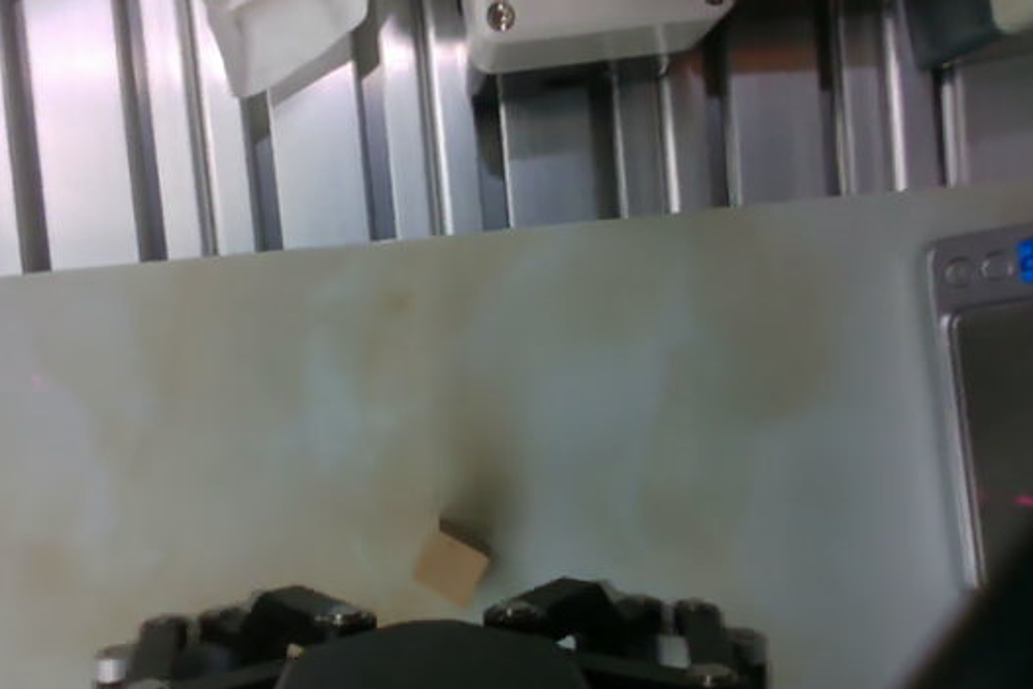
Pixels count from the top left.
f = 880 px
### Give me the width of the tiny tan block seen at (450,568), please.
The real-world width of the tiny tan block seen at (450,568) is close to 2.2cm.

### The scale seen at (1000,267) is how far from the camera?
From the lens, the scale seen at (1000,267) is about 29.6cm away.

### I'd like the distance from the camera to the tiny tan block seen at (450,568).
In camera coordinates, the tiny tan block seen at (450,568) has a depth of 29.6cm.

